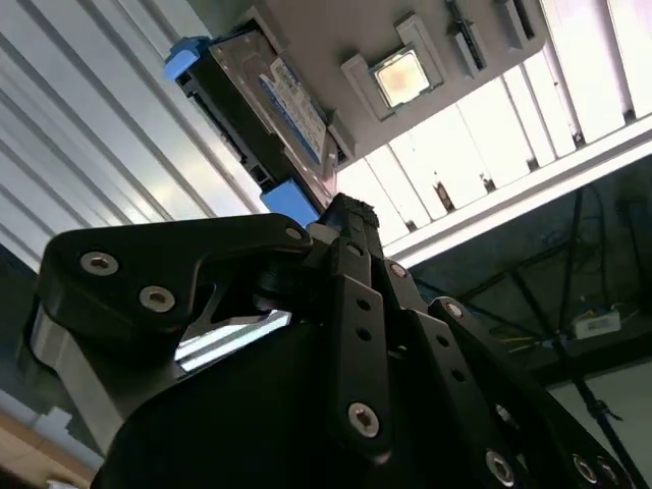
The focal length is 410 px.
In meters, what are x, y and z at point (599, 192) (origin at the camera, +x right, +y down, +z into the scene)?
(0.852, -0.153, 1.237)

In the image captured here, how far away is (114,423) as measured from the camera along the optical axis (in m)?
0.064

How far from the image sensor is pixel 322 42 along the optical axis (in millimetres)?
303

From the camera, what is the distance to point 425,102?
32.2cm

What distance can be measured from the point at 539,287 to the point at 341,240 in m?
1.503

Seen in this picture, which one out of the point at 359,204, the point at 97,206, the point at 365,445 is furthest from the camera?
the point at 97,206

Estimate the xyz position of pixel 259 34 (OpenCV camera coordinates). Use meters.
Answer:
(-0.043, -0.137, 0.265)

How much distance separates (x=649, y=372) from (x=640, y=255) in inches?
20.67

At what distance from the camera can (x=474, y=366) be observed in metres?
0.107

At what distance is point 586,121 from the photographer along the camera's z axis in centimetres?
33.2

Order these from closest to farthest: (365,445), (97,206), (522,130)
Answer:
1. (365,445)
2. (522,130)
3. (97,206)

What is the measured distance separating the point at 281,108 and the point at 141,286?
17.1cm

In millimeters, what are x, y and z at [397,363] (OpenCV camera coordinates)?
(17, 28, 94)

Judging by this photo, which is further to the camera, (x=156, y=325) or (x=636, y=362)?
(x=636, y=362)

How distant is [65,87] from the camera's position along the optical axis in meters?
0.335

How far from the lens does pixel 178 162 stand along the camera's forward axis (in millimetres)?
368

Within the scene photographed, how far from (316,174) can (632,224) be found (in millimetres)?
1449

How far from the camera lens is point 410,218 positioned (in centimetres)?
38.9

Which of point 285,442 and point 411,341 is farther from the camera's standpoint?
point 411,341

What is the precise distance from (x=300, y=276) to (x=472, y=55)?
0.815ft

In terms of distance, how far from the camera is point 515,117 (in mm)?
335

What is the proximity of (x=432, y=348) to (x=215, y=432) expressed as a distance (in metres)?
0.051

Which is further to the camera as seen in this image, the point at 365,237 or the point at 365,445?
the point at 365,237
